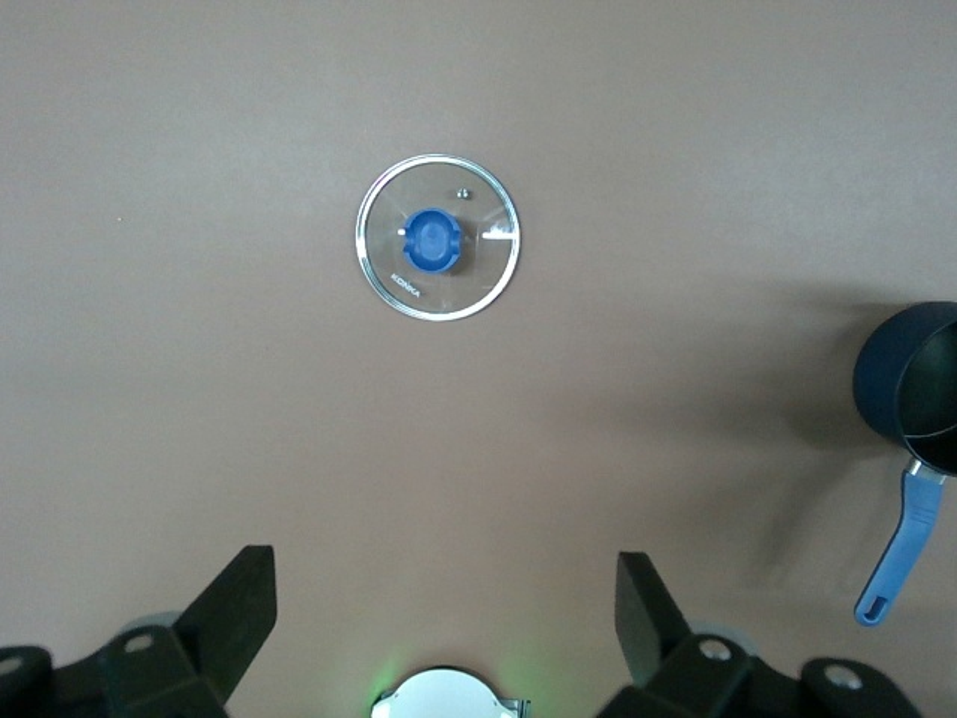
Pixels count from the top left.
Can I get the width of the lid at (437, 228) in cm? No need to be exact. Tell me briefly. I'd say 17 centimeters.
